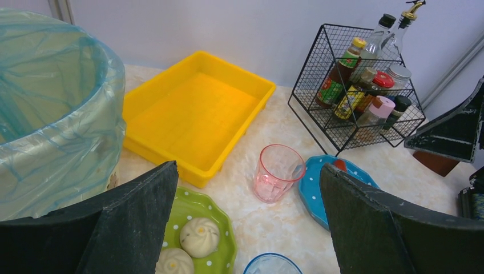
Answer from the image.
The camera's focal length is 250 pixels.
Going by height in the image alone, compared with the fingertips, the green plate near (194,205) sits lower.
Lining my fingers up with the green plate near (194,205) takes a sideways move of 0.088 meters to the left.
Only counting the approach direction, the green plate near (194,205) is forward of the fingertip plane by 0.099 meters.
